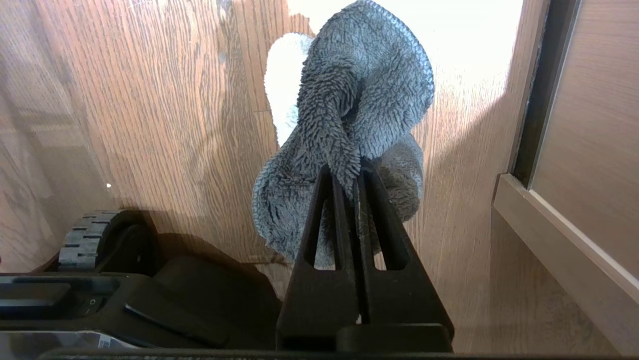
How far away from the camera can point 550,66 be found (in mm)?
378

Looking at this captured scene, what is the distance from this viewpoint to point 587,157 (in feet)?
1.095

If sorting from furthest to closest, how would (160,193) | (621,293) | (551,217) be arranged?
(160,193), (551,217), (621,293)

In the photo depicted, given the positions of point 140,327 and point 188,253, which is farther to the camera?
point 188,253

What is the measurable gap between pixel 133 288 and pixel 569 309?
73.1 centimetres

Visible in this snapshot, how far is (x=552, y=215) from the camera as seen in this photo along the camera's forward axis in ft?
1.256

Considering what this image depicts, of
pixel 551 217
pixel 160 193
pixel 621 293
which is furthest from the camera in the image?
pixel 160 193

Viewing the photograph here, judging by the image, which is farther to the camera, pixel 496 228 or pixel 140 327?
pixel 496 228

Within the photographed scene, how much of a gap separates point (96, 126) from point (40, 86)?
0.079 metres

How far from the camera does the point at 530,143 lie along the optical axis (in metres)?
0.423

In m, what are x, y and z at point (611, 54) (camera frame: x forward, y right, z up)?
(0.299, 0.275, 0.120)

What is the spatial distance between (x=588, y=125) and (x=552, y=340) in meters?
0.520

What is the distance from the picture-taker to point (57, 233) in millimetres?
539

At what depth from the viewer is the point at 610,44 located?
0.984ft

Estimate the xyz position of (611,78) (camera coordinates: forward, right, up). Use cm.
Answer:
(29.9, 27.5, 9.8)

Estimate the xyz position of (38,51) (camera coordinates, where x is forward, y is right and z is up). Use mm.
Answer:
(407, -359, 167)

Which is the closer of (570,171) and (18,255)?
(570,171)

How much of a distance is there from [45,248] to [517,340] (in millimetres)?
901

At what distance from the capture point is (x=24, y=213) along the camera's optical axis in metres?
0.523

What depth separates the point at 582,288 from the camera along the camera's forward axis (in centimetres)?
33.5

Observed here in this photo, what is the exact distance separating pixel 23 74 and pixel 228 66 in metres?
0.275

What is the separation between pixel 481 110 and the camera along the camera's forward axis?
43.1 cm

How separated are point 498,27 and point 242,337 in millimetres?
508
